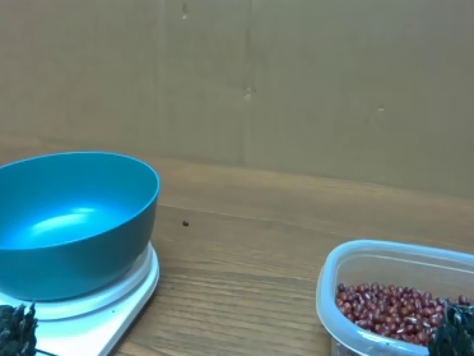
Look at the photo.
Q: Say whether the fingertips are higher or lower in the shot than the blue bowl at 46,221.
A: In the shot, the fingertips appear lower than the blue bowl at 46,221.
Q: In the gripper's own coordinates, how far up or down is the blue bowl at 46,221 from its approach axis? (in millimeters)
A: The up/down offset of the blue bowl at 46,221 from the tool axis, in gripper coordinates, is 133 millimeters down.
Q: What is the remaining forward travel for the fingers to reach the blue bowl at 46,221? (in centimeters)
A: Something like 27.1 centimeters.
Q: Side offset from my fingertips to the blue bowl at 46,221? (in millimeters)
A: Best guess: 186 millimeters left.
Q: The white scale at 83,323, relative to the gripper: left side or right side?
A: Should be left.
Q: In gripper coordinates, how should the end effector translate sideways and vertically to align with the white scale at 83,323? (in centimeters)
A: It's 11.8 centimeters left and 16.0 centimeters down in the gripper's frame.
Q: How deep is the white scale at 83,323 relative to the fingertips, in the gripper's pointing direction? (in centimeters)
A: 16.5 centimeters more.
